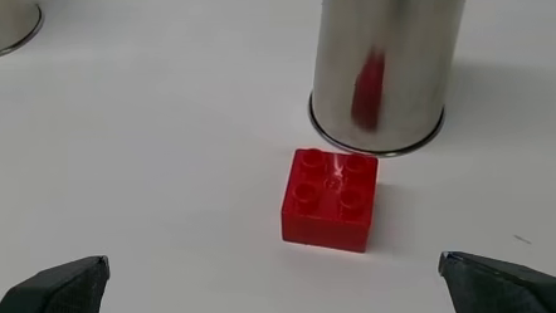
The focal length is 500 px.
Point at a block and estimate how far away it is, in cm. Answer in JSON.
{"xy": [327, 208], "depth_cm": 18.0}
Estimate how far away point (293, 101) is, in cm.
23.9
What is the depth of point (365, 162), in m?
0.186
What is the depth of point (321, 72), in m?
0.207
